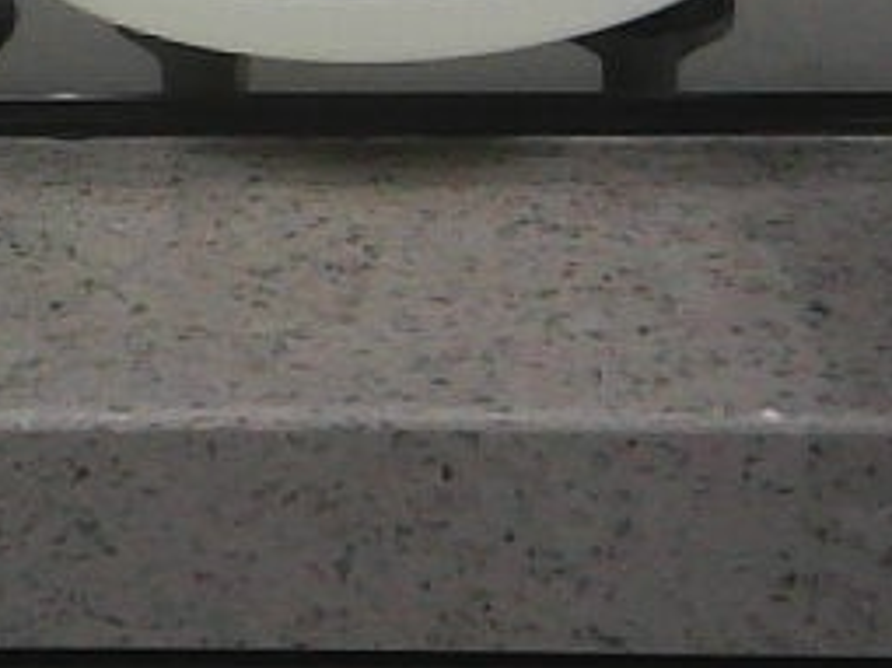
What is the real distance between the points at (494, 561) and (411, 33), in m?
0.077
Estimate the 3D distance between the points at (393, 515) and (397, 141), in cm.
8.9
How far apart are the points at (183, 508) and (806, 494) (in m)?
0.085
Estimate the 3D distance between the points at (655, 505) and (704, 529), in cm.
0.8
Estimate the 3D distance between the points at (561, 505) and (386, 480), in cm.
2.4
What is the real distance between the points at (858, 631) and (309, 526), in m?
0.079
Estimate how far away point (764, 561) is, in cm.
23.9
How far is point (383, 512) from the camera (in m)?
0.237
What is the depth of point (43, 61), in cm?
86.8
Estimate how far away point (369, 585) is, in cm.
24.1
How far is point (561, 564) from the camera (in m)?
0.239
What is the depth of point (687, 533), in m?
0.237
